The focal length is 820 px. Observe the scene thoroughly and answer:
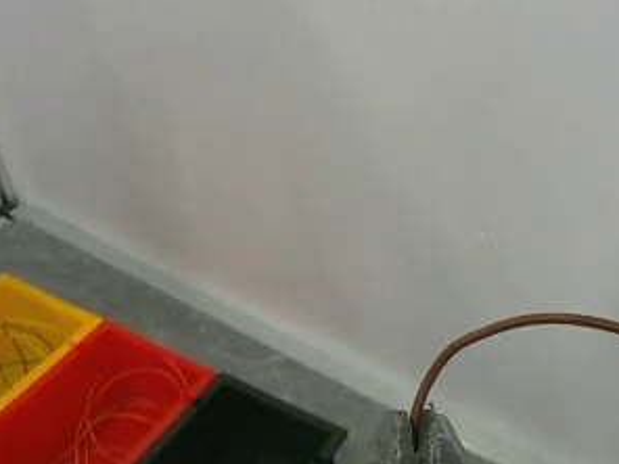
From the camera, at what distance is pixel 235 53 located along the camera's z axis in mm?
651

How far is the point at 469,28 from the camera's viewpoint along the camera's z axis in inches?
19.89

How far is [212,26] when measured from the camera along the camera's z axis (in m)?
0.650

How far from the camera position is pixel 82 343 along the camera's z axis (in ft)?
2.282

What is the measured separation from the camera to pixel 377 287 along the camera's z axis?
692 mm

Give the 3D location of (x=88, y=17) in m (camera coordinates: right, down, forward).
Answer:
(-0.181, -0.176, 0.741)

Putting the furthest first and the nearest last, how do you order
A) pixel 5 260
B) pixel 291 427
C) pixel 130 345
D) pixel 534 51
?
pixel 5 260, pixel 130 345, pixel 291 427, pixel 534 51

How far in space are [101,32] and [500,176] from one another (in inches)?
14.93

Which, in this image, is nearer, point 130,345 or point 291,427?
point 291,427

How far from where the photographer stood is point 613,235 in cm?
51.3

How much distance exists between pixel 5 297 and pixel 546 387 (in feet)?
1.548

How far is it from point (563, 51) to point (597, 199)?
97mm

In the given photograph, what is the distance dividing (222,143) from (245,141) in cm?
3.0

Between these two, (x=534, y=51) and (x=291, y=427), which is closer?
(x=534, y=51)

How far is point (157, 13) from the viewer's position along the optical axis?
2.240ft

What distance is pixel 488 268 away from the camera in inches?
23.59

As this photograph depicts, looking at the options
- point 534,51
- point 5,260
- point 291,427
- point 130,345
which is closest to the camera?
point 534,51

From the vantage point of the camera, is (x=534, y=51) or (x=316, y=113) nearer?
(x=534, y=51)

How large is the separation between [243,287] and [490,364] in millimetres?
274

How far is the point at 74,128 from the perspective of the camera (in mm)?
854

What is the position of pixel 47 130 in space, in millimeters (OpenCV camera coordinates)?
(-261, -99, 888)

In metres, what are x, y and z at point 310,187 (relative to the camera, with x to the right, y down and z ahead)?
(0.003, -0.035, 0.679)

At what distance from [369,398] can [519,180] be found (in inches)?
10.95
